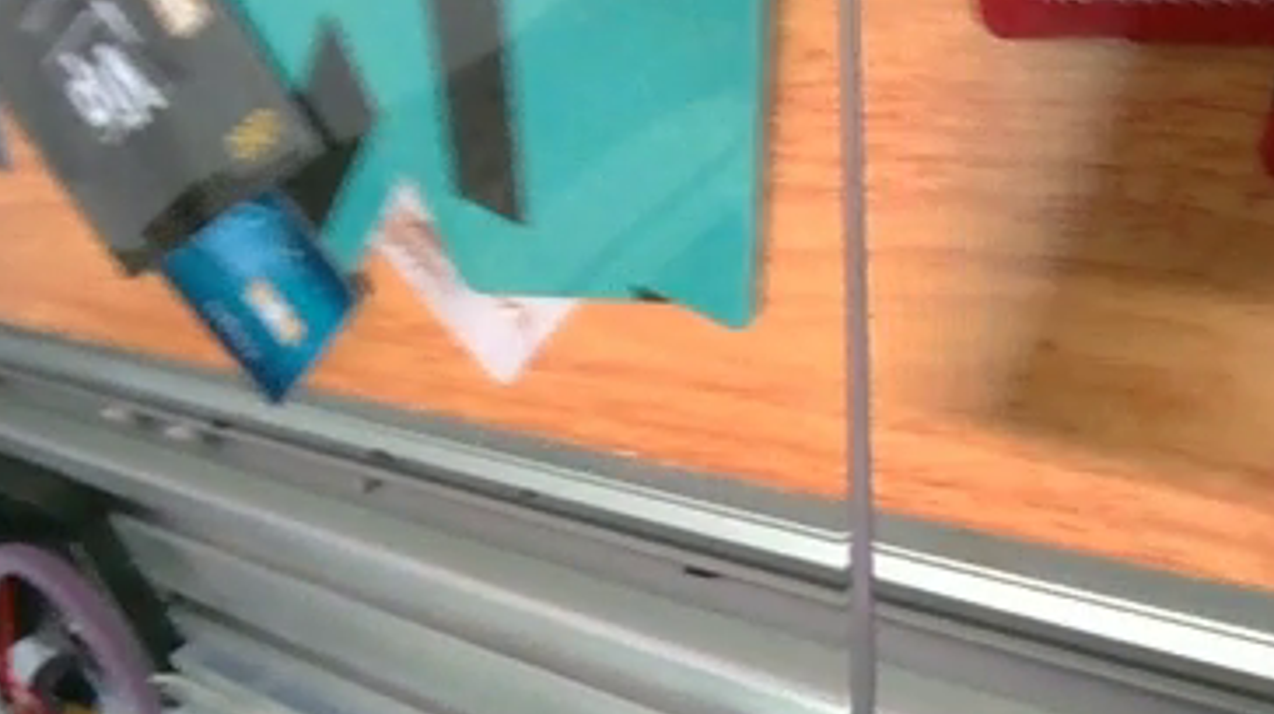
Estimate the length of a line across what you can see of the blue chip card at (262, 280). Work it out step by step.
Physical size ≈ 2.7 cm
Edges: (213, 221), (322, 353)
Apparent size = √((322 - 213)² + (353 - 221)²) = 171 px
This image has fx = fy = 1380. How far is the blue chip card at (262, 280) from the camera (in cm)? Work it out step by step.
Depth = focal length · physical size / apparent size = 1380 · 2.7 / 171 = 21.8 cm
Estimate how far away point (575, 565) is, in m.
0.23
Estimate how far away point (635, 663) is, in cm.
22.5
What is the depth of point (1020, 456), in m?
0.15
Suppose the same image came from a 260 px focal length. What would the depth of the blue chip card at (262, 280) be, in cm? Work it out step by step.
Depth = focal length · physical size / apparent size = 260 · 2.7 / 171 = 4.1 cm
